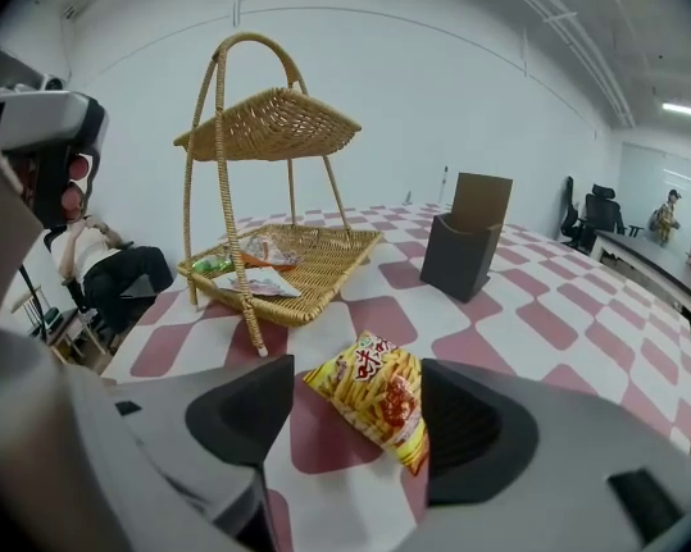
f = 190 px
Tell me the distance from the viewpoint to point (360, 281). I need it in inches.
about 11.4 in
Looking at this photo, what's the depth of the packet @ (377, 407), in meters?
about 0.104 m
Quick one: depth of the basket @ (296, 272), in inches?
about 11.0 in
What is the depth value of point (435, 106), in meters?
about 1.029 m
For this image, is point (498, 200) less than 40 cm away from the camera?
yes
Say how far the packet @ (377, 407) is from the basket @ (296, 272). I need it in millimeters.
about 213 mm
